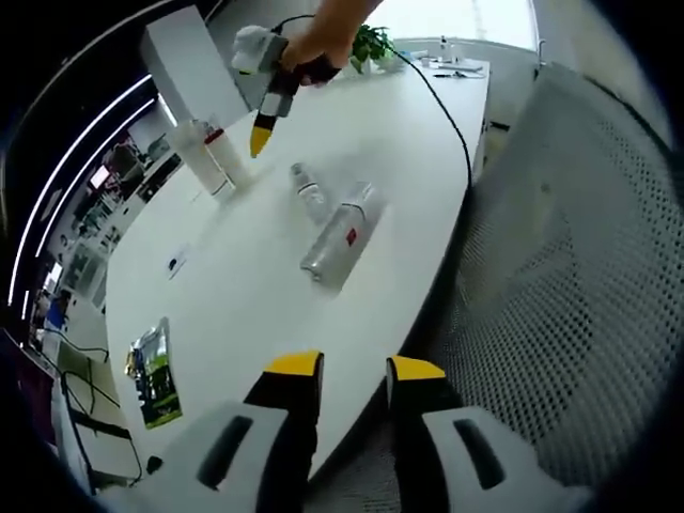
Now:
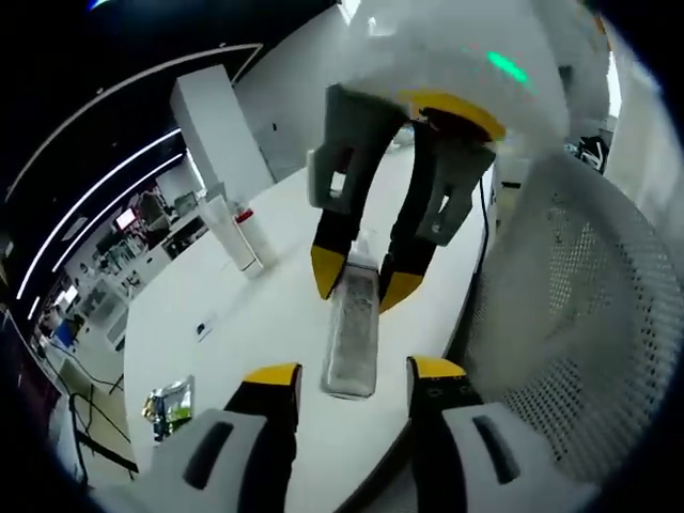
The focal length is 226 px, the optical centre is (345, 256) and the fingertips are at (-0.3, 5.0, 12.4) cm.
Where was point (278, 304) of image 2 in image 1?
[252, 224]
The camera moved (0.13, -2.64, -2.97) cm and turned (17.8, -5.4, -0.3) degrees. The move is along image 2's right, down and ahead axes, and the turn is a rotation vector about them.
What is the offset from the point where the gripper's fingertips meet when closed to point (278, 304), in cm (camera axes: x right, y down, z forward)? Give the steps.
Same point in image 1: (252, 224)
Lens distortion: too large to triangulate
Depth ≈ 35.6 cm
Right of the camera ≈ -11.1 cm
Down from the camera ≈ 7.8 cm
From the fingertips = (right, down, depth) - fingertips = (-11.1, 7.8, 35.6) - (-0.3, 5.0, 12.4) = (-10.8, 2.8, 23.2) cm
Between the fingers? no
